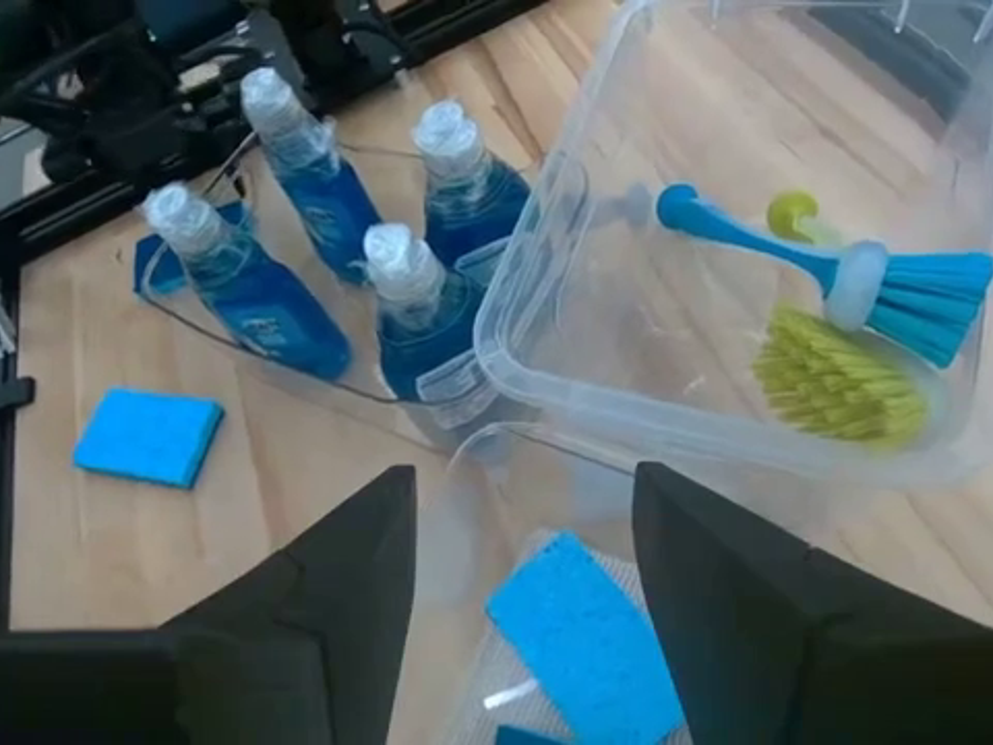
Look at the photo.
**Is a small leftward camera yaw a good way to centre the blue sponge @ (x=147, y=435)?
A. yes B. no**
A

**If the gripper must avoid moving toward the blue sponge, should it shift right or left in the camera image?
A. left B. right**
B

